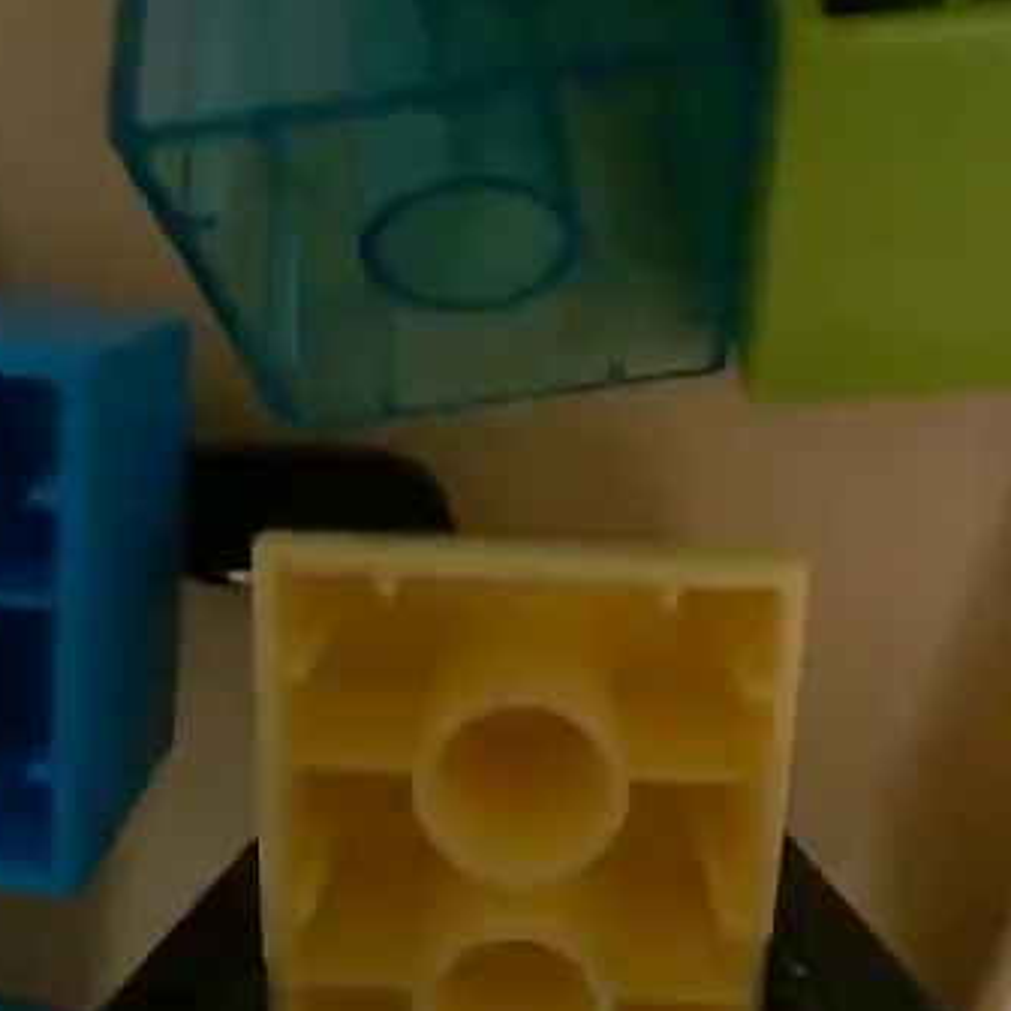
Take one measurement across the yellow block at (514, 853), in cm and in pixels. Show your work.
Real span ≈ 3.2 cm
Edge pixels: (263, 853), (780, 853)
Span in pixels = 780 - 263 = 517 px
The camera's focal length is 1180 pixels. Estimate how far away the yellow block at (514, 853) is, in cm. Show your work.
Depth = focal length × real span / span in pixels = 1180 × 3.2 / 517 = 7.3 cm
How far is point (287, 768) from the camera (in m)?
0.071
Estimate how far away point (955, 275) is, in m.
0.065
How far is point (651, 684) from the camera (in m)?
0.072
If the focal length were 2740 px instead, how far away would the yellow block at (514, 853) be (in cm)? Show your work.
Depth = focal length × real span / span in pixels = 2740 × 3.2 / 517 = 17.0 cm
